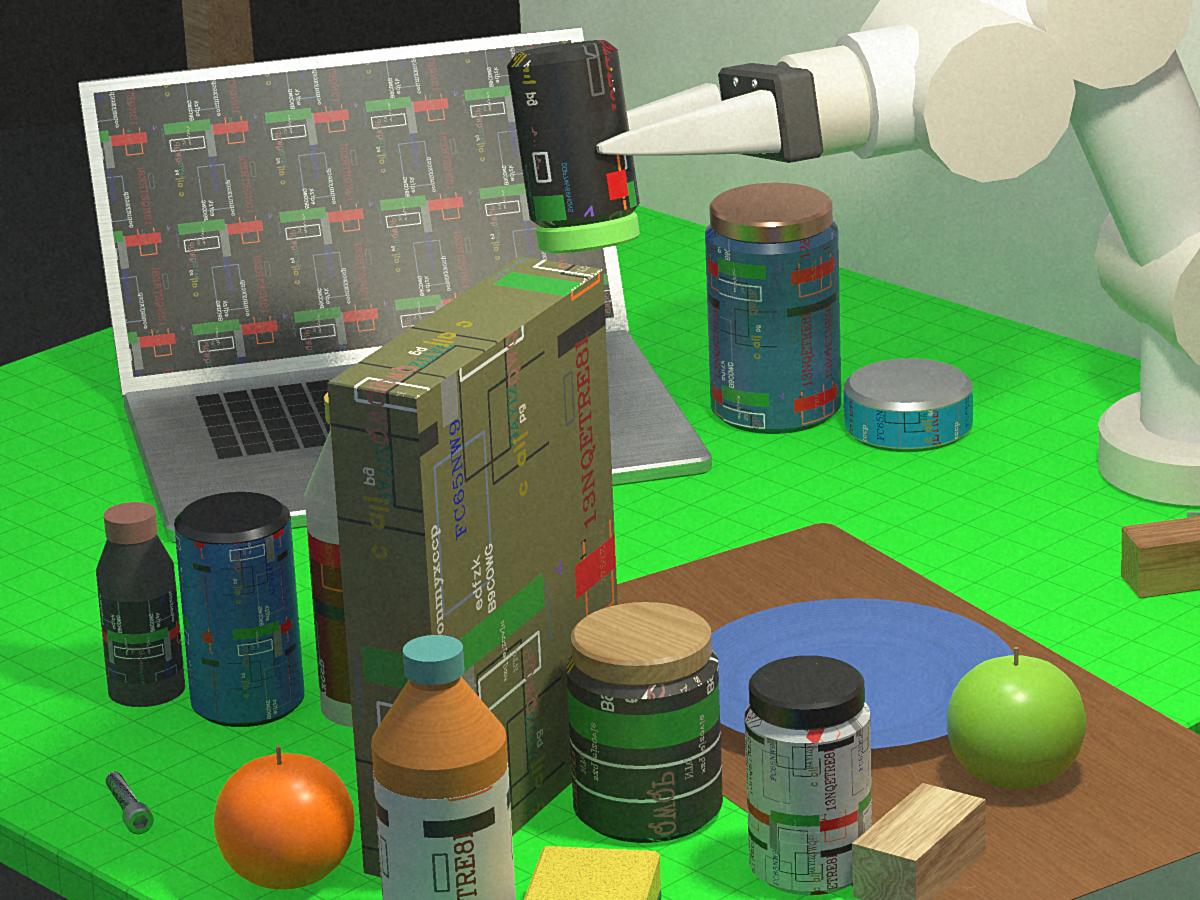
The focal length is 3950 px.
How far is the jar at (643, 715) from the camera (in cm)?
212.3
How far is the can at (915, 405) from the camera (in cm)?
259.2
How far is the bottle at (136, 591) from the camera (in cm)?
231.2
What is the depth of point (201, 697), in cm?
226.1
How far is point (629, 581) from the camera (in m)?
2.418
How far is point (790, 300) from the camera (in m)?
2.578
